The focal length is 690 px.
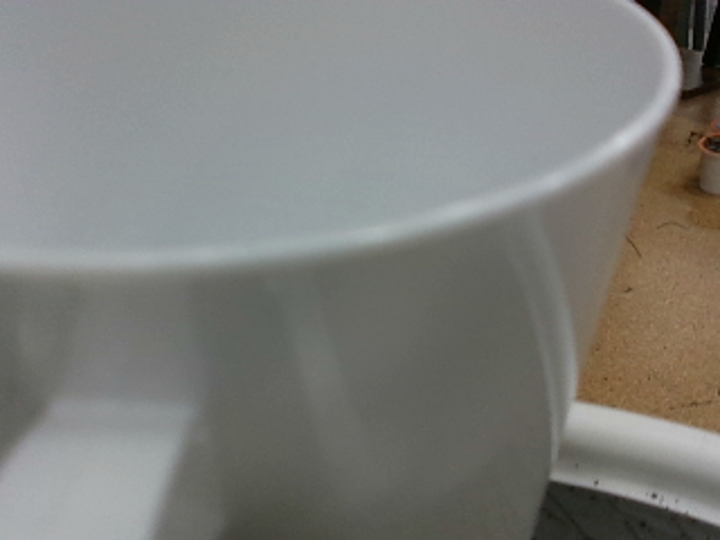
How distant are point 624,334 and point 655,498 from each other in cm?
35.4

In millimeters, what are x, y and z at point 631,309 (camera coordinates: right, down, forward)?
(190, 29, 507)

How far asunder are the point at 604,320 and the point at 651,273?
0.080 m

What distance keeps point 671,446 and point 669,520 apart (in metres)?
0.015

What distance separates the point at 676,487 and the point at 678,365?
33.4cm

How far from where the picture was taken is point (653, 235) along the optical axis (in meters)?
0.598

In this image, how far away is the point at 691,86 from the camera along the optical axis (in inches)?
35.30

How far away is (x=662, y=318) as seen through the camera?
49.5cm

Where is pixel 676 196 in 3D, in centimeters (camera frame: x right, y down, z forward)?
(28.7, -6.8, 65.4)

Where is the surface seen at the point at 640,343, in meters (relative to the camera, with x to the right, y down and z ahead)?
(0.184, 0.050, 0.474)

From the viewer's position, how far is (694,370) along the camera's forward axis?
1.466 ft

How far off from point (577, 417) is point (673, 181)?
59.7 cm

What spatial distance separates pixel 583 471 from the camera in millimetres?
153

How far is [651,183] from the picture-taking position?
0.684 m

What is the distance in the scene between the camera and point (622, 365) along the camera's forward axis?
456 millimetres

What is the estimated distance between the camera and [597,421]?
154 millimetres

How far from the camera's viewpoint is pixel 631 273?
549 millimetres
